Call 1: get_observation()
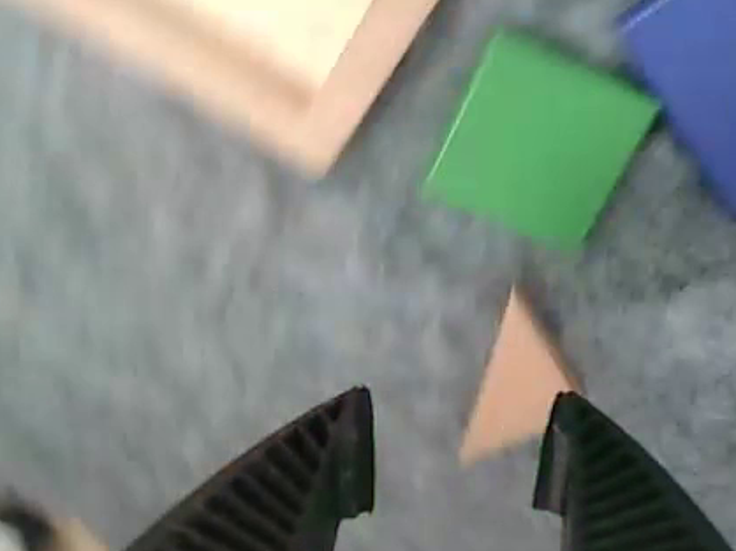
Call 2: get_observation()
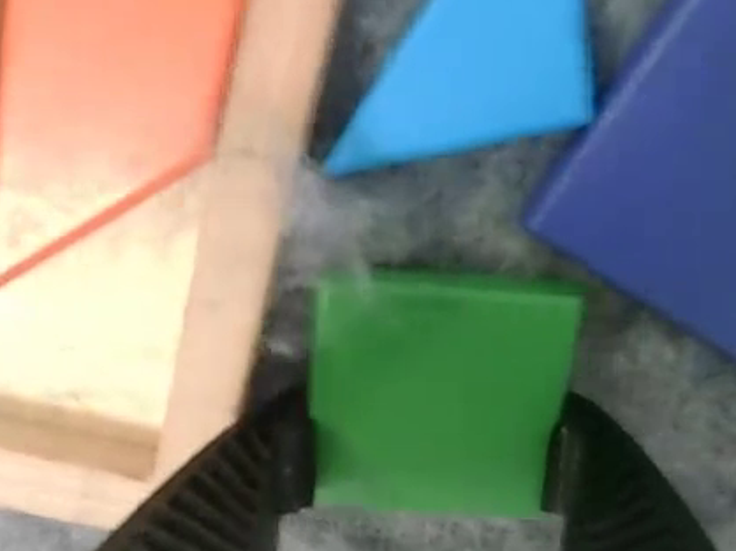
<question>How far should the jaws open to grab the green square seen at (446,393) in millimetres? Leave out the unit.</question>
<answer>35</answer>
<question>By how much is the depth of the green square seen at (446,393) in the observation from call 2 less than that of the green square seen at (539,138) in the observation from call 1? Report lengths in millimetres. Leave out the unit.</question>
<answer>45</answer>
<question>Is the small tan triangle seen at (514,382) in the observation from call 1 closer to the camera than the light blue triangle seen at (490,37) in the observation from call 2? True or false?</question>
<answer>False</answer>
